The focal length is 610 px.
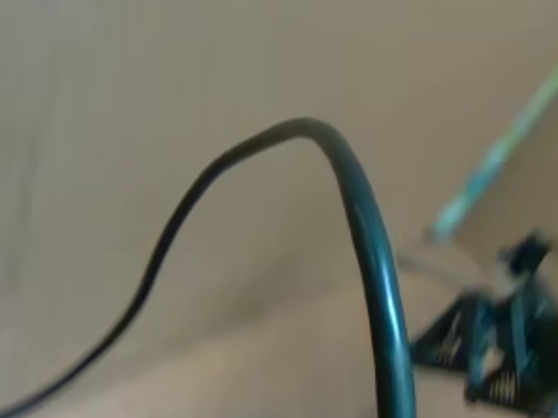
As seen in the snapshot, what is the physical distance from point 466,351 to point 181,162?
0.244 m

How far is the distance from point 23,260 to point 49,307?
0.209 feet

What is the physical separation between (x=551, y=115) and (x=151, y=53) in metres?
0.682

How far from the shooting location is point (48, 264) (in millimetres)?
450

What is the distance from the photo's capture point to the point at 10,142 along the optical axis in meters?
0.363

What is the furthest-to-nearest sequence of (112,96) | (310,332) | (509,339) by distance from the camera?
1. (310,332)
2. (509,339)
3. (112,96)

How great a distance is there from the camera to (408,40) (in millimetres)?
534

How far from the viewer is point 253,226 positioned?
1.952 feet

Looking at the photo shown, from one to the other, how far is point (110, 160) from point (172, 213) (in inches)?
3.42

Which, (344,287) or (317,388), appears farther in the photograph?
(344,287)

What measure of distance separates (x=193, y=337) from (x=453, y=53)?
0.399 m

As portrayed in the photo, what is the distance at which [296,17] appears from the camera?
43.0cm

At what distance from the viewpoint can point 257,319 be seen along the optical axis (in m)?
0.736

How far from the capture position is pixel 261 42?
0.425 metres

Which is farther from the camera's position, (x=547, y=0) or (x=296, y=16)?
(x=547, y=0)

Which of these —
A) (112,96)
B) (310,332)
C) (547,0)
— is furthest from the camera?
(310,332)

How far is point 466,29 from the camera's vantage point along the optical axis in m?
0.580

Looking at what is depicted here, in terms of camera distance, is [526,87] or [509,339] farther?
[526,87]

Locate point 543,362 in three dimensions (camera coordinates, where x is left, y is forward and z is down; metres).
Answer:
(-0.190, 0.410, 0.111)

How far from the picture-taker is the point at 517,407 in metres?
0.470

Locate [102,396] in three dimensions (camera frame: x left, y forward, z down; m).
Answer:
(0.159, 0.597, 0.174)

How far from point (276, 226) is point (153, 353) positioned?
0.176 meters

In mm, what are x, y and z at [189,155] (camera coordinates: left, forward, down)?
(61, 464, -37)
